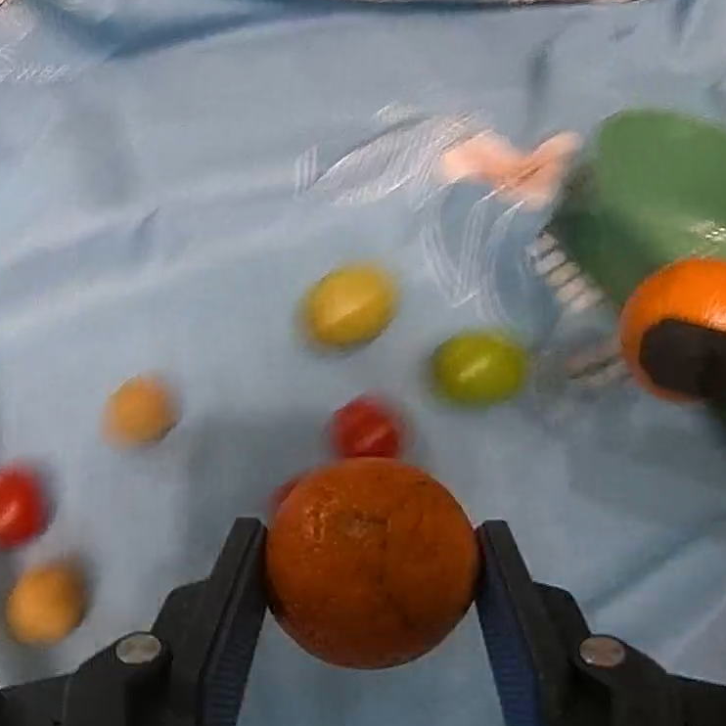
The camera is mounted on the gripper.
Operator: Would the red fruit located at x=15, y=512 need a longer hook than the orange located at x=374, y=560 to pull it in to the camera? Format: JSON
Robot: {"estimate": "yes"}
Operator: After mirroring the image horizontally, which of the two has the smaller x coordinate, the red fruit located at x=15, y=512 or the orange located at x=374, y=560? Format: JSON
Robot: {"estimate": "the orange"}
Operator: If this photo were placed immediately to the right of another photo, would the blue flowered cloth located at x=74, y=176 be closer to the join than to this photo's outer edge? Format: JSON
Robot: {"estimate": "yes"}
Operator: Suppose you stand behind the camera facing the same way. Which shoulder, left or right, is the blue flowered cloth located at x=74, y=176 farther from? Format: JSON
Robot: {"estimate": "right"}
